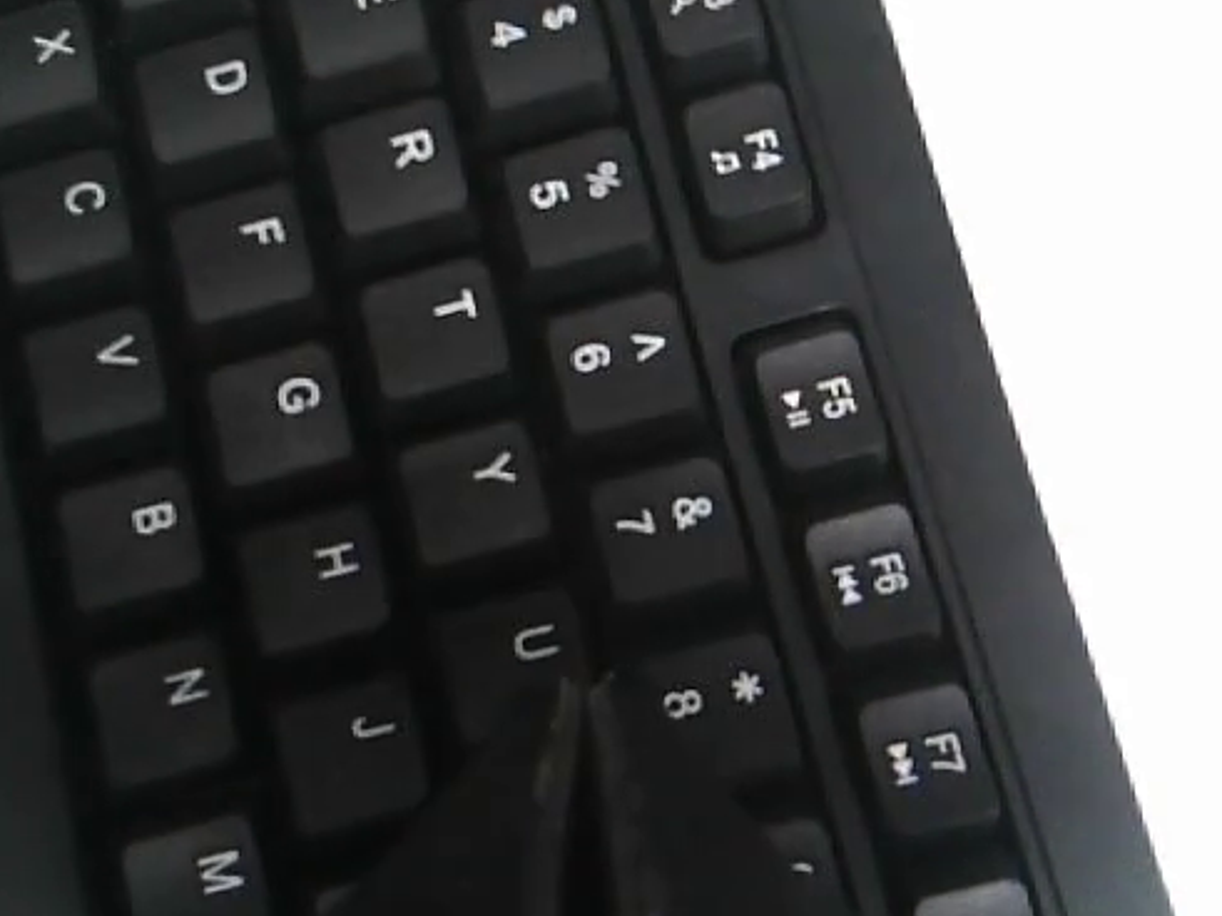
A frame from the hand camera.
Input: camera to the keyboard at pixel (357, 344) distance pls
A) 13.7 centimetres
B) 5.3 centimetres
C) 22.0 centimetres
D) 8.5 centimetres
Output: A
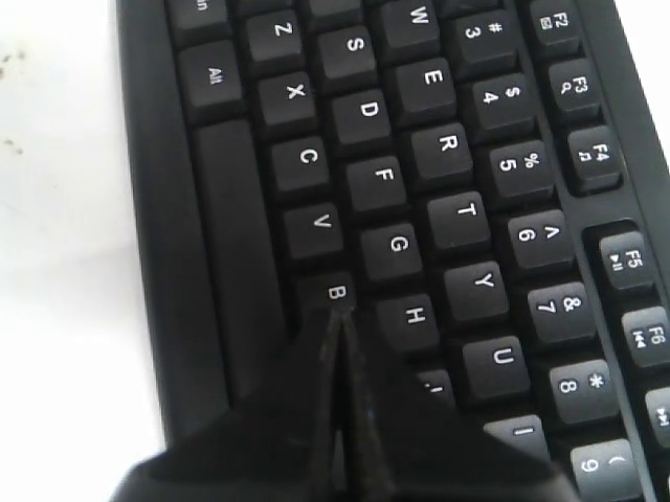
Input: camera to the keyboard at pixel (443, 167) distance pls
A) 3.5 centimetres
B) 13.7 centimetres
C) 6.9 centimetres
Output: B
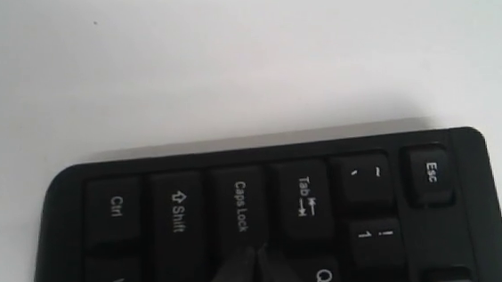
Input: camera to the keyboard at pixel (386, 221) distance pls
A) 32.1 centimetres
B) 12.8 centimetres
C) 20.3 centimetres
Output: B
